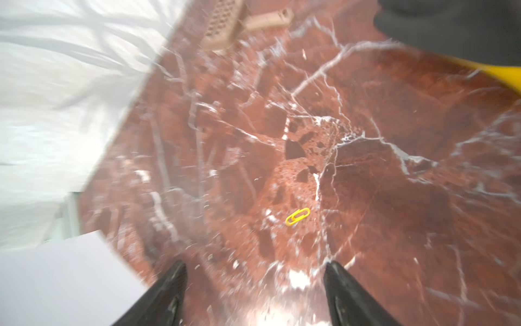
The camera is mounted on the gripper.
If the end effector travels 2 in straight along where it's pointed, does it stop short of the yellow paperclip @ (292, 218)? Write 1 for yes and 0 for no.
1
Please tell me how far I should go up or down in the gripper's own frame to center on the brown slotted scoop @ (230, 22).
It's 151 mm up in the gripper's frame.
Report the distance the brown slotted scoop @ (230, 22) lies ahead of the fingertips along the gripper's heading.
That'd be 320 mm.
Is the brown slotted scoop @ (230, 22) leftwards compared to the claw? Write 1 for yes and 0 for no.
1
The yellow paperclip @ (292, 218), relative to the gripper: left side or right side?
That's right.
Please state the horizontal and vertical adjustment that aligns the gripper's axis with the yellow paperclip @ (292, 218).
It's 40 mm right and 53 mm down in the gripper's frame.
